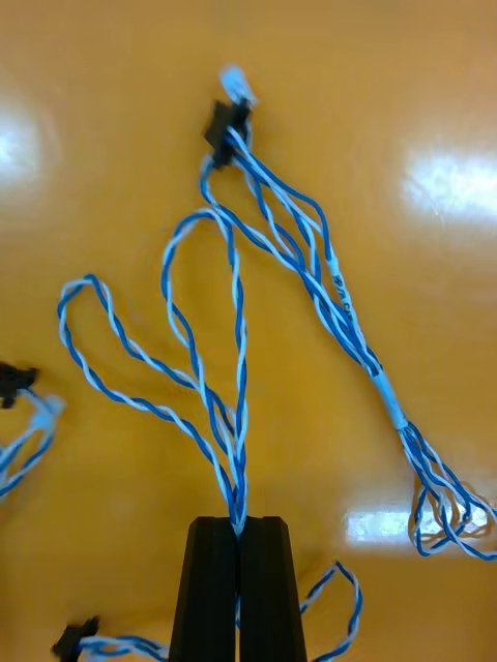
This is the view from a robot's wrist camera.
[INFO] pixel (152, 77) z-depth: 9.3 centimetres
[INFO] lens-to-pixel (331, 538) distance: 12.6 centimetres
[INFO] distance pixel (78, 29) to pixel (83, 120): 1.9 centimetres
